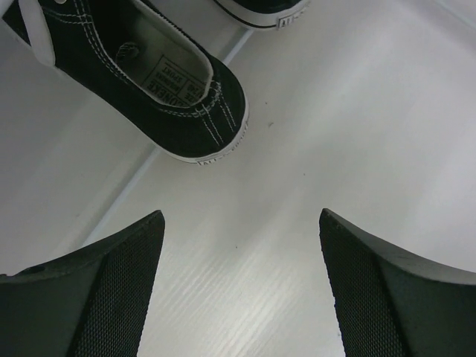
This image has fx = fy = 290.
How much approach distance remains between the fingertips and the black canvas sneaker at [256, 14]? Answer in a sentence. In the gripper's forward direction, the gap from the tips to the black canvas sneaker at [256, 14] measures 11.2 centimetres.
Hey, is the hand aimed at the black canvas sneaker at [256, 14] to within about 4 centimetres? nope
